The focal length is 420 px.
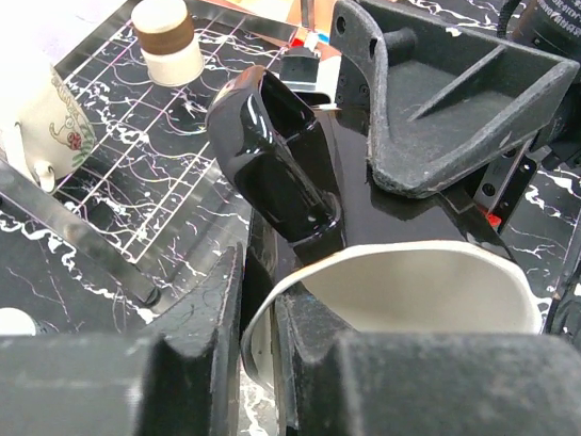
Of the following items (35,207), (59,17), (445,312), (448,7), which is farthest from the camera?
(448,7)

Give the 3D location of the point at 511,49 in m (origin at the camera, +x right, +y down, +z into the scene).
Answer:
(0.074, -0.057, 0.144)

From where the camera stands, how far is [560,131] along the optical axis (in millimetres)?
254

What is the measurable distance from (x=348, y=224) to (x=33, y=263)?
481 millimetres

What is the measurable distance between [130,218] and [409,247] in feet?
1.474

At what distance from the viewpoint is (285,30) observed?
0.595m

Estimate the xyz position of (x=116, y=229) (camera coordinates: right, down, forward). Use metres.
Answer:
(-0.207, 0.014, 0.485)

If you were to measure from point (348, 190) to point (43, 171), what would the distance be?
425 millimetres

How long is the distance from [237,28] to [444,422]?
0.696 m

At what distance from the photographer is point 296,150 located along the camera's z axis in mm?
131

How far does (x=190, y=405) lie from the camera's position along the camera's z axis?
53mm

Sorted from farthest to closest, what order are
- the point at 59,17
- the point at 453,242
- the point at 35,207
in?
the point at 59,17 > the point at 35,207 > the point at 453,242

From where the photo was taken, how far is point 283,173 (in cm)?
9.7

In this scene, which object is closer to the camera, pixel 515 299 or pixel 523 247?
pixel 515 299

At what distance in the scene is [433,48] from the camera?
165 mm

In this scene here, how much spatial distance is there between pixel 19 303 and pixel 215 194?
25.1 centimetres

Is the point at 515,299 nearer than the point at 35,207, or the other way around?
the point at 515,299

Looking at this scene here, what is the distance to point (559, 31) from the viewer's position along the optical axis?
19.7 centimetres

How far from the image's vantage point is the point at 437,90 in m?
0.152

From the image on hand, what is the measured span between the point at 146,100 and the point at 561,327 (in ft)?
1.859

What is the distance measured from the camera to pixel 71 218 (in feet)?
1.009

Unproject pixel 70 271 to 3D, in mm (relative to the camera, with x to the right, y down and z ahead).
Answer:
(-251, 61, 461)

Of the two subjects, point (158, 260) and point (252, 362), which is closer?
point (252, 362)
